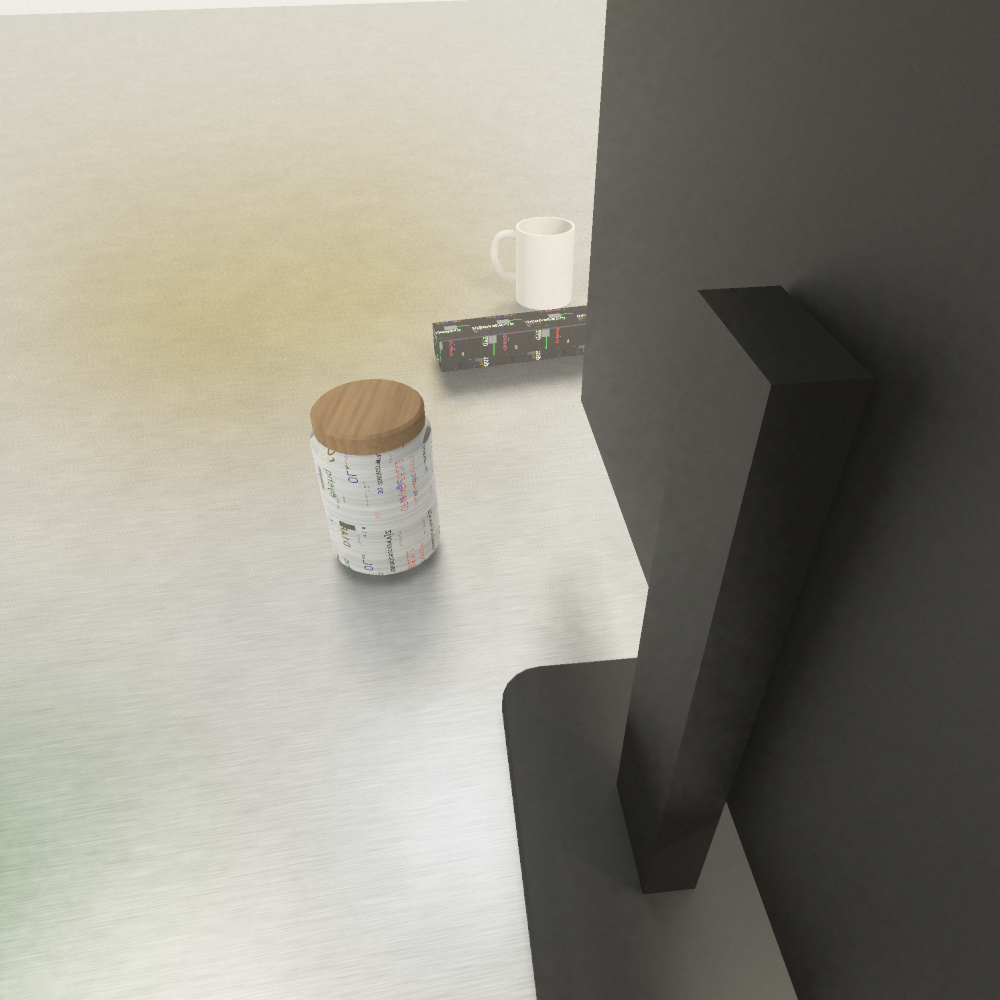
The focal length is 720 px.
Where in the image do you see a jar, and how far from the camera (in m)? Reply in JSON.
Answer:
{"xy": [376, 475], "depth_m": 0.455}

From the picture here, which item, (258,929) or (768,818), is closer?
(768,818)

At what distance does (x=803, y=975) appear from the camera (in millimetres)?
233

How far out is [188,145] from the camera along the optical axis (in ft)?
5.020

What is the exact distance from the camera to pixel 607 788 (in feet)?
1.238

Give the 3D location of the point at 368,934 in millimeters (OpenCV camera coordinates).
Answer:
(-61, 201, 334)

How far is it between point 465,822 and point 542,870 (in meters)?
0.049

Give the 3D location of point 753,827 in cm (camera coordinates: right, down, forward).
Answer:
(9.3, 12.1, 26.6)

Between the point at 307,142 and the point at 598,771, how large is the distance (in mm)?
1536

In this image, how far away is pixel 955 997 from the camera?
0.158m

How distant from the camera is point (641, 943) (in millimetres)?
320

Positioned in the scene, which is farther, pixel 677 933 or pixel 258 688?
pixel 258 688

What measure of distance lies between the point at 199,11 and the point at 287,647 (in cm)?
460.9

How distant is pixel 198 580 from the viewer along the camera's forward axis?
1.690 ft

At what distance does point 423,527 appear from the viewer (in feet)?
1.646

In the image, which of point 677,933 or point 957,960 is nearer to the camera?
point 957,960

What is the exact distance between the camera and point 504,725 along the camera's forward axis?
41.0 centimetres

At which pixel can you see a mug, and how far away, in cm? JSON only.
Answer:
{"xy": [540, 261], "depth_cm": 82.7}

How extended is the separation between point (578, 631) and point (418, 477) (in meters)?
0.146
